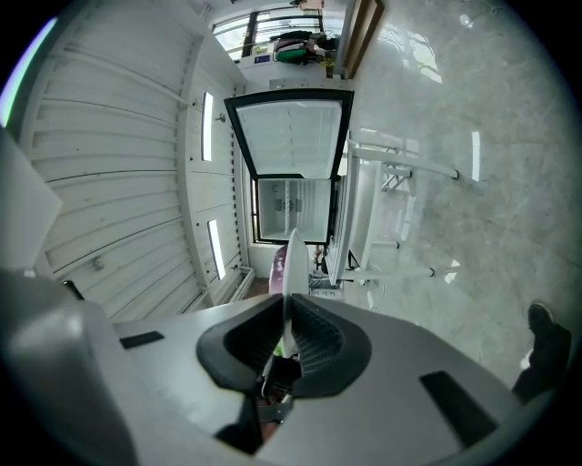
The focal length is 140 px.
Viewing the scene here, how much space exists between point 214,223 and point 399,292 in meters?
2.706

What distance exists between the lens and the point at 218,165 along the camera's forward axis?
2.640 meters

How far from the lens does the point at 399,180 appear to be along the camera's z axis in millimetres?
1121

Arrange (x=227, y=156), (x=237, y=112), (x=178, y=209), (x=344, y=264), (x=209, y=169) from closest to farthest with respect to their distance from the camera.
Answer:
(x=237, y=112) < (x=344, y=264) < (x=178, y=209) < (x=209, y=169) < (x=227, y=156)

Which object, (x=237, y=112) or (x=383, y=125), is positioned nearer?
(x=237, y=112)

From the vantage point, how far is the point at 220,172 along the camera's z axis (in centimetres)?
274.9

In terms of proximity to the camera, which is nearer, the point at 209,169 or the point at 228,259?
the point at 209,169

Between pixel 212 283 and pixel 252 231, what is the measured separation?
1.852 m

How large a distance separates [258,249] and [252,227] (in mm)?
673

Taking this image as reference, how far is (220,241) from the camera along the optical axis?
296.4 centimetres

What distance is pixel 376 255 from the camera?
154.5 cm

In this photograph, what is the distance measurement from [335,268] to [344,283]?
7.689 feet

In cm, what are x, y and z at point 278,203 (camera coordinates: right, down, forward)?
(-8.3, -19.4, 97.5)

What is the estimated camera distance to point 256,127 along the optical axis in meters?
0.456

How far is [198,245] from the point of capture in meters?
2.020

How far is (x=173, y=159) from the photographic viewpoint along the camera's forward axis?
150.6 cm

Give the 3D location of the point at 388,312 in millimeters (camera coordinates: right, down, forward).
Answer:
(1036, 867, 1127)

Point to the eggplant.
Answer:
[277,265]
